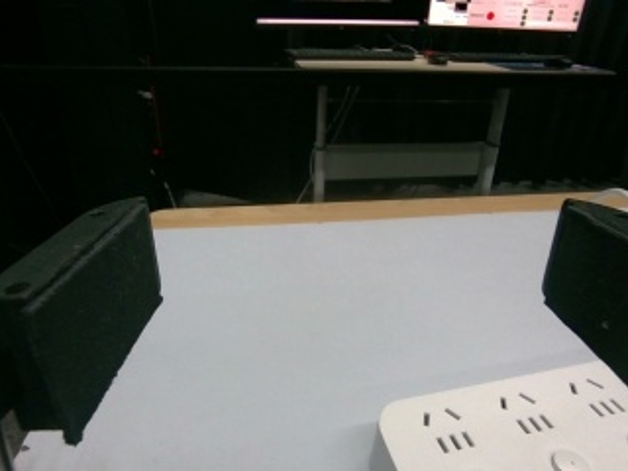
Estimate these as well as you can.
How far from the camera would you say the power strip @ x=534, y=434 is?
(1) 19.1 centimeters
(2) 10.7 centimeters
1
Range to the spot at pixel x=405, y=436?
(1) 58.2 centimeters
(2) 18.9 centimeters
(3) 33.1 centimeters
2
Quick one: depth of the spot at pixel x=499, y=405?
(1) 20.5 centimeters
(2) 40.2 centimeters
1
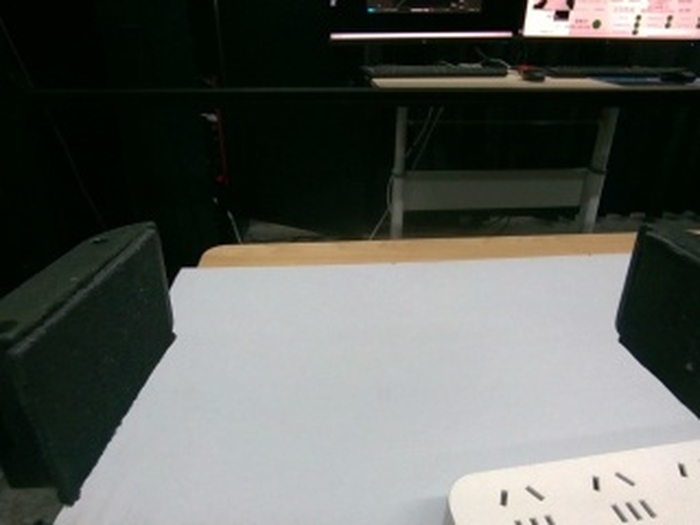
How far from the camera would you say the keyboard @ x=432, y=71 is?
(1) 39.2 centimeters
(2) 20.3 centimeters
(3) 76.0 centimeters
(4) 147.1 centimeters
4
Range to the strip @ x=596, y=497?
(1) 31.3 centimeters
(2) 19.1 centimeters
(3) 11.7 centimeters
2
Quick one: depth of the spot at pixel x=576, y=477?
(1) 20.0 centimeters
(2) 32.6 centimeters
1
